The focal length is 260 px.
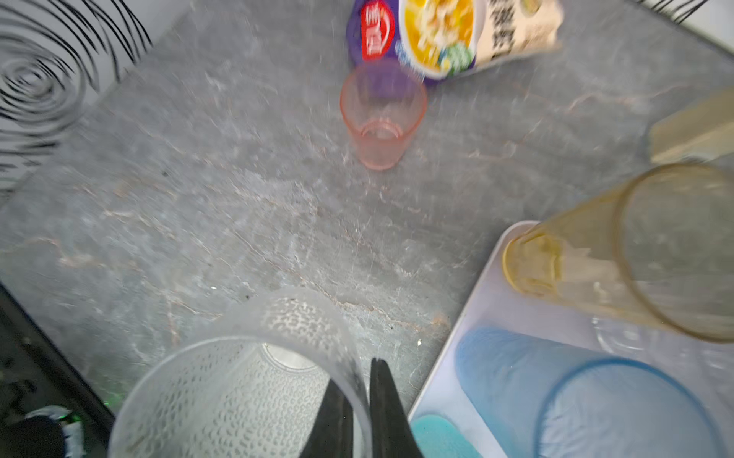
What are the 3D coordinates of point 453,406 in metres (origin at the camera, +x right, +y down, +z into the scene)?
(0.089, 0.159, 0.242)

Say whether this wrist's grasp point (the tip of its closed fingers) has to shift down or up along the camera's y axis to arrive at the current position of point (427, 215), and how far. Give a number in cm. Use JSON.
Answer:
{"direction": "up", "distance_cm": 6.2}

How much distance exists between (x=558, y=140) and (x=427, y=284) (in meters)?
0.21

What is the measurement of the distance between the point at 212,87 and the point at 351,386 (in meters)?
0.36

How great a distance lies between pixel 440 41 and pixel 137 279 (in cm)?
42.3

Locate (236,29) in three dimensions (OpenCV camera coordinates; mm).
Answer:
(-158, -240, 333)

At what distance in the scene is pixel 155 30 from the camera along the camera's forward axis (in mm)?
386

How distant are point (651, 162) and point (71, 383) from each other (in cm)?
64.5

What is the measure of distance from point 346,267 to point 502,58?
0.28 meters

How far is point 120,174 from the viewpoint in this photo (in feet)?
1.00

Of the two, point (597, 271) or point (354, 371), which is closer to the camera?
point (354, 371)

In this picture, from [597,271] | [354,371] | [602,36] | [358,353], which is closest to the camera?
[354,371]

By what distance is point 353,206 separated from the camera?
28.4 cm

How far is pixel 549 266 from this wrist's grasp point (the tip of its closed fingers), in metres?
0.17

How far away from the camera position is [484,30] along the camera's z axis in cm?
28.5

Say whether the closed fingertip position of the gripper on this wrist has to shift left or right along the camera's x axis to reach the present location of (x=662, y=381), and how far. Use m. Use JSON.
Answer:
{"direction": "right", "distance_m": 0.140}

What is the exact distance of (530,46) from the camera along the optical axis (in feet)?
0.92

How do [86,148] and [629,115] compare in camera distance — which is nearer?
[629,115]

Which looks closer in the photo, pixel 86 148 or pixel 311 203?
pixel 311 203

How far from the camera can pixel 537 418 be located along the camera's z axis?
0.382 feet

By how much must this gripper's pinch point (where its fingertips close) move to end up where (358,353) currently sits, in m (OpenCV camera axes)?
(0.001, 0.068, 0.163)

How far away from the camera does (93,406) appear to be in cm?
25.8

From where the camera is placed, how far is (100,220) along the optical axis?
295 millimetres

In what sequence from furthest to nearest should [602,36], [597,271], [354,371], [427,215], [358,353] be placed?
[602,36] → [427,215] → [358,353] → [597,271] → [354,371]

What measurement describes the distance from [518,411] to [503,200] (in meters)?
0.20

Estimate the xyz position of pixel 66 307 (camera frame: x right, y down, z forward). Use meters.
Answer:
(-0.318, 0.082, 0.279)

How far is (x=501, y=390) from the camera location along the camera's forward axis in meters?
0.15
